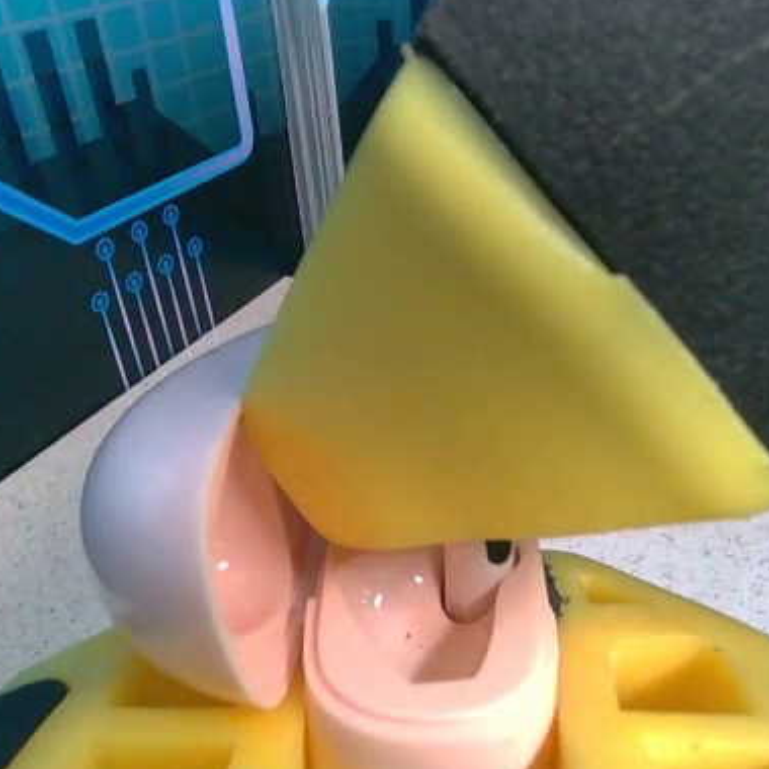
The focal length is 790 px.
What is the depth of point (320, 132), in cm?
79.6
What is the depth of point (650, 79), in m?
0.04
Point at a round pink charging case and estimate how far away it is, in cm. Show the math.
Location: (423, 687)
Edges: (116, 428), (537, 757)
Apparent size = √((537 - 116)² + (757 - 428)²) = 534 px
True size ≈ 4.2 cm
Distance = focal length × true size / apparent size = 790 × 4.2 / 534 = 6.2 cm
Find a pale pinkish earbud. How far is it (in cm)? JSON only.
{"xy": [474, 579], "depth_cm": 6.9}
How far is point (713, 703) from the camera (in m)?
0.07
